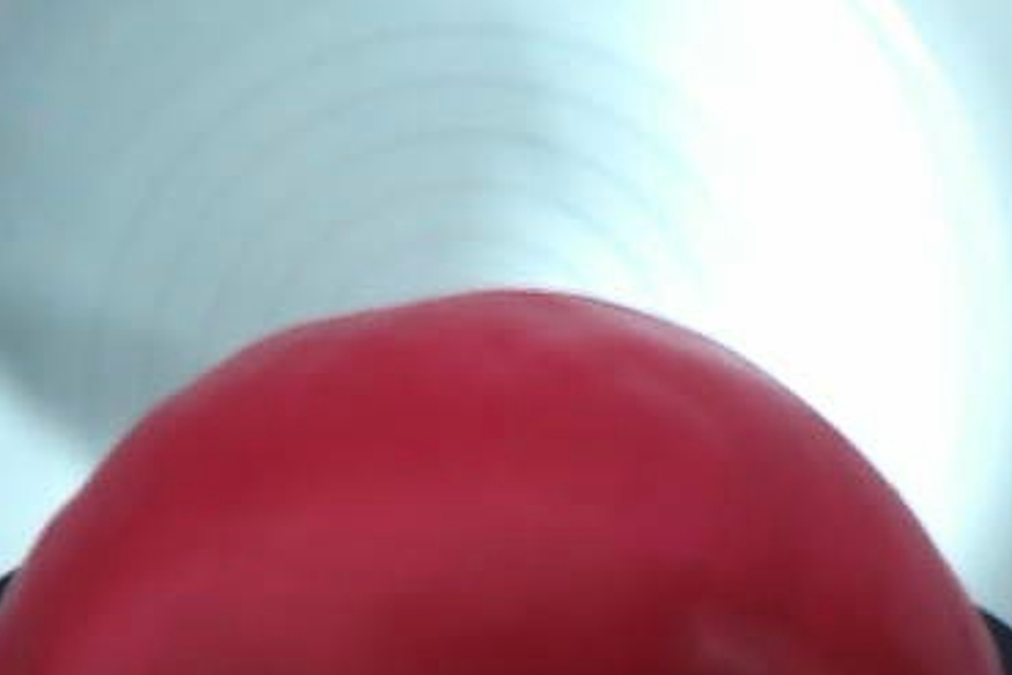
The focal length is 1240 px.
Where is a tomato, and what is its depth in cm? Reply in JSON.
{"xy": [508, 558], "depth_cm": 6.7}
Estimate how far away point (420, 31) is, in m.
0.160
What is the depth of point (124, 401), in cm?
16.2
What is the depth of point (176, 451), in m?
0.078
